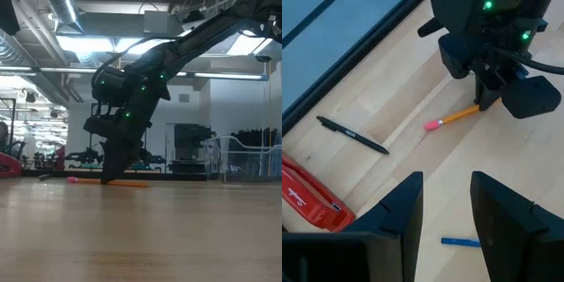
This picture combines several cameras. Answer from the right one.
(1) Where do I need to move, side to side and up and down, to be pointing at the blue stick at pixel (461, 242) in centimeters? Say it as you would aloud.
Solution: Four centimetres to the right; nineteen centimetres down
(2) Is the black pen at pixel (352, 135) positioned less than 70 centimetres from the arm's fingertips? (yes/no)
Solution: Yes
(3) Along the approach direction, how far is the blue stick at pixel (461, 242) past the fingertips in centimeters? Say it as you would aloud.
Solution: Eighteen centimetres
